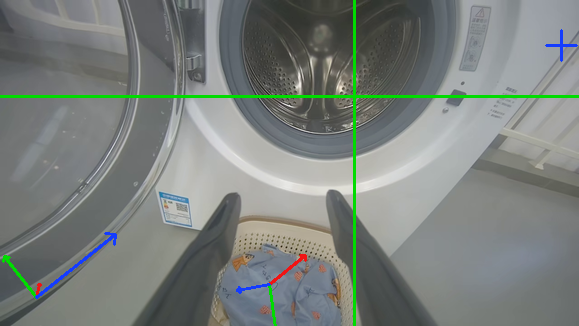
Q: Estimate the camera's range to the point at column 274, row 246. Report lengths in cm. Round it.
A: 50
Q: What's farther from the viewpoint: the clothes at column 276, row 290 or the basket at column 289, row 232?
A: basket
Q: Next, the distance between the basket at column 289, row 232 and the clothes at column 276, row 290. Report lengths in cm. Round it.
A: 12
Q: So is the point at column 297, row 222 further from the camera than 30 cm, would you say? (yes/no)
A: Yes.
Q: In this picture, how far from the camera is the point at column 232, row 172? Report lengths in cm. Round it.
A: 42
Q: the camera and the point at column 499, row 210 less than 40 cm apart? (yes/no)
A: No.
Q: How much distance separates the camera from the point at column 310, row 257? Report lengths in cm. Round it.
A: 51
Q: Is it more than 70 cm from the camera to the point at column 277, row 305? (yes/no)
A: No.
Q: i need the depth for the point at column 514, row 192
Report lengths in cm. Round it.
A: 110
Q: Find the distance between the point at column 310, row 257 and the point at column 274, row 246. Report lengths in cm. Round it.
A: 9
